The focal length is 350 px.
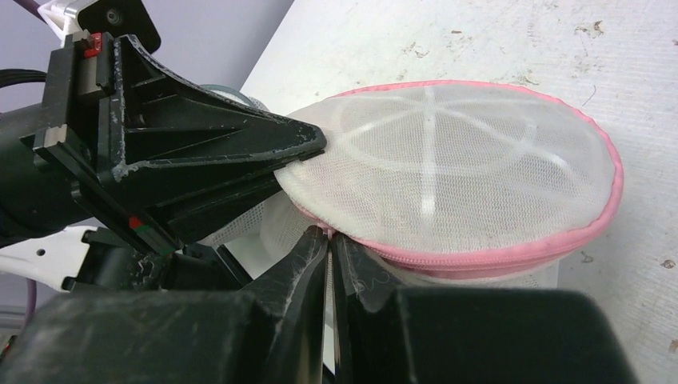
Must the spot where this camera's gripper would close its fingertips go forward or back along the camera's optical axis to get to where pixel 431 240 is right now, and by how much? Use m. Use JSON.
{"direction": "back", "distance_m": 0.019}

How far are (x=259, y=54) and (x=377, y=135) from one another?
23.69 inches

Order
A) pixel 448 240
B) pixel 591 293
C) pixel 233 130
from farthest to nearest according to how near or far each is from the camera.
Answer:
pixel 591 293
pixel 233 130
pixel 448 240

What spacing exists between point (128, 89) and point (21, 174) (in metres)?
0.055

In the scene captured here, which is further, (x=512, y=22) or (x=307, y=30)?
(x=307, y=30)

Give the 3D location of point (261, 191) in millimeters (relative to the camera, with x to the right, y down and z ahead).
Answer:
(-35, 0, 161)

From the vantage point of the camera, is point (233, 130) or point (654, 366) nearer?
point (233, 130)

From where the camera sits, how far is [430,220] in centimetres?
13.4

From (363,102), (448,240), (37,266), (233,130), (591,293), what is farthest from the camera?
(37,266)

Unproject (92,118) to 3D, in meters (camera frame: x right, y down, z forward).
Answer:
(-0.106, -0.032, 0.149)

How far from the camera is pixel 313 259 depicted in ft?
0.347

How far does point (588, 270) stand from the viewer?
0.703 feet

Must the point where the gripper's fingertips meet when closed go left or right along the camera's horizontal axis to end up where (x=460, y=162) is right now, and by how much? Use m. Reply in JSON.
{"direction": "right", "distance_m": 0.056}

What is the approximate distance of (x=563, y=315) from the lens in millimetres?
32

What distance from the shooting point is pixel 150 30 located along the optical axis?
0.222 meters

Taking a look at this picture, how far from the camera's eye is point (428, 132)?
160 mm

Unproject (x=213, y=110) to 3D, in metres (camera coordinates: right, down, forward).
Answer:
(-0.059, -0.039, 0.164)

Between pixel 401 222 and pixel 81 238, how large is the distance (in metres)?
0.344

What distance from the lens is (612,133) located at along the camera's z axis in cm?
23.5

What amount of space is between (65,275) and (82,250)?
0.026m

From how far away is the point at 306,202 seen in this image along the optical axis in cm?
14.2

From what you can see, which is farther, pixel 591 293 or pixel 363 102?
pixel 591 293

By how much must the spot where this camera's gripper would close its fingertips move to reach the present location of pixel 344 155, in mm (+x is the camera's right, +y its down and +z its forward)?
(7, -34, 3)

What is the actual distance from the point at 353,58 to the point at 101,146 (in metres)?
0.381

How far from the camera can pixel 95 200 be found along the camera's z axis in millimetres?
131

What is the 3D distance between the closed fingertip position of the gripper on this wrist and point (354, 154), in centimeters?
3.6

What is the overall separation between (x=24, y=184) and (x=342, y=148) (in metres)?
0.133
